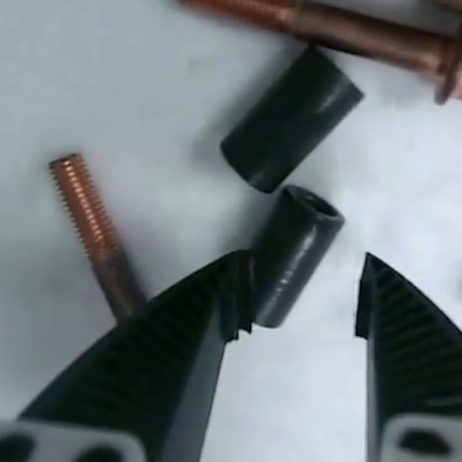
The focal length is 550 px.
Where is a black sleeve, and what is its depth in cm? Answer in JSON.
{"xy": [296, 247], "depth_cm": 13.7}
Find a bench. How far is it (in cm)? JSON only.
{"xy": [30, 44], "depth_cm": 14.4}
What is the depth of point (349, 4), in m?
0.136
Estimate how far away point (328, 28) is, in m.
0.128
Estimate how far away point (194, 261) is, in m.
0.157
